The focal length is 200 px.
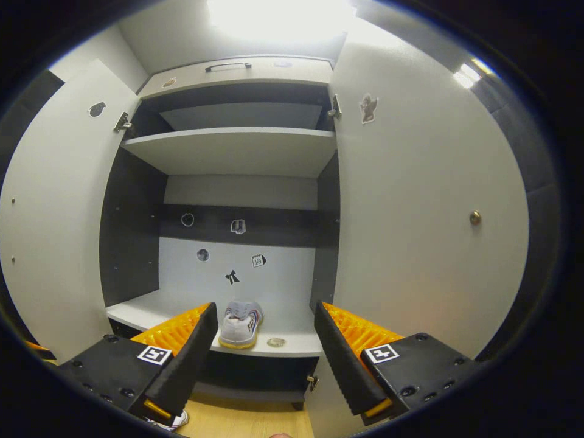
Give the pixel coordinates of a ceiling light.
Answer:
(277, 16)

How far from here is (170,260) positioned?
0.513 m

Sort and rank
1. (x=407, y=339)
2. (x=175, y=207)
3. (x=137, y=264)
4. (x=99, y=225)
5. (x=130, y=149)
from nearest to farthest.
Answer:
(x=407, y=339) < (x=99, y=225) < (x=130, y=149) < (x=137, y=264) < (x=175, y=207)

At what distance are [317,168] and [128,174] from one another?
500 millimetres

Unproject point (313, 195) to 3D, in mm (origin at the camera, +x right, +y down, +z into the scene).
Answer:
(67, -81, 594)

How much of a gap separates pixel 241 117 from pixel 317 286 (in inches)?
22.06

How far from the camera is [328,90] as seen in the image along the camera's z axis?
334 millimetres

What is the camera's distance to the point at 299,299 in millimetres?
549

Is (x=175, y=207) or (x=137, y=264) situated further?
(x=175, y=207)

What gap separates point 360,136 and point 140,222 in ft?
1.810

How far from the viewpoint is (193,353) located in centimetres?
7.1

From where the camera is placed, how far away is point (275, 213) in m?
0.575

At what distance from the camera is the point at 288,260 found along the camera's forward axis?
0.561m

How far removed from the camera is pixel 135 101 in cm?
27.2

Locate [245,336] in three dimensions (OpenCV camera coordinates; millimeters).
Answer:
(-71, 225, 266)

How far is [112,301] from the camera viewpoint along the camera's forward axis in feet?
0.868

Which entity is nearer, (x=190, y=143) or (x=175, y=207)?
(x=190, y=143)

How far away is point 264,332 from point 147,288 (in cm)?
38.5

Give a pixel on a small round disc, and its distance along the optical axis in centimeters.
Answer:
[275, 343], 30.6 centimeters
